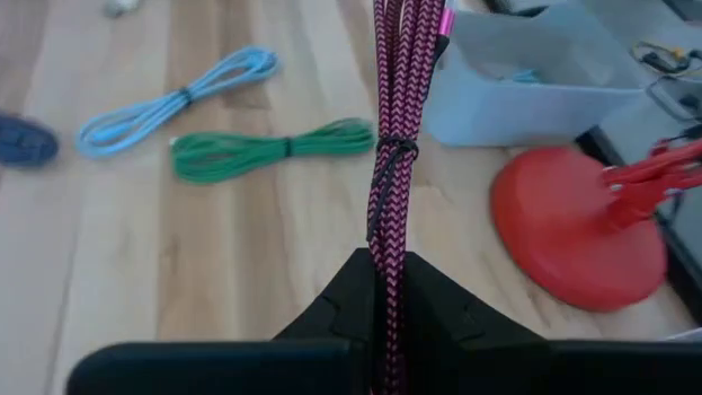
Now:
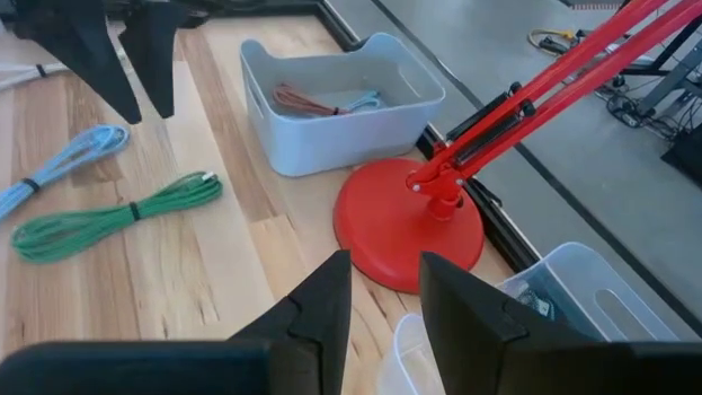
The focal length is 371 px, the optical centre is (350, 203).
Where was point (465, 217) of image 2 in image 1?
[644, 234]
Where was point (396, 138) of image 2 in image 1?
[566, 125]
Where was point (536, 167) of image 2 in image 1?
hidden
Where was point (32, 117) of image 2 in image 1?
[185, 27]
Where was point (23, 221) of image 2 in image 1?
[178, 134]
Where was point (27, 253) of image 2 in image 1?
[182, 170]
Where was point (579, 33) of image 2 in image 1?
[694, 53]
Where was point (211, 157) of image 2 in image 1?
[358, 106]
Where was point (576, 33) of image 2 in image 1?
[688, 52]
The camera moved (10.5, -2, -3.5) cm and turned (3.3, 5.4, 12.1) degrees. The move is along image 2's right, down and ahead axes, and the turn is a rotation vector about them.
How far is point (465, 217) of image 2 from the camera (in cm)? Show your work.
Same point in image 1: (644, 234)
Lens distortion: small
With the camera's turn undone = (644, 234) rotated by (-3.3, -5.4, -12.1) degrees = (594, 198)
Disparity in x = 594 - 465 = 129 px
Pixels from centre = 594 - 350 = 244 px
Depth = (focal length × move right - pixels from centre × move ahead) / disparity = (371 × 10.5 - 244 × (-3.5)) / 129 = (3895.5 - (-854)) / 129 = 4749.5 / 129 = 36.8 cm
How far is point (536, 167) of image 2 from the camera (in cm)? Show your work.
Same point in image 1: hidden, so can't triangulate
Depth ≈ 207.0 cm
